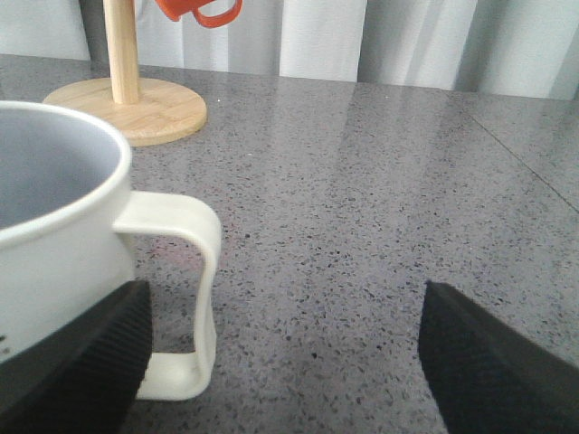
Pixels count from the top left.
### Which side of the wooden mug tree seen at [156, 112] is its far side from the gripper, left or right, as the camera sees it?
Left

### If you ran np.flipud on the photo, which side would the wooden mug tree seen at [156, 112] appear on, left or right?
Left

### To move the cup seen at [71, 210] closer to the middle of the picture, which way would it have to go, right or left?
Right

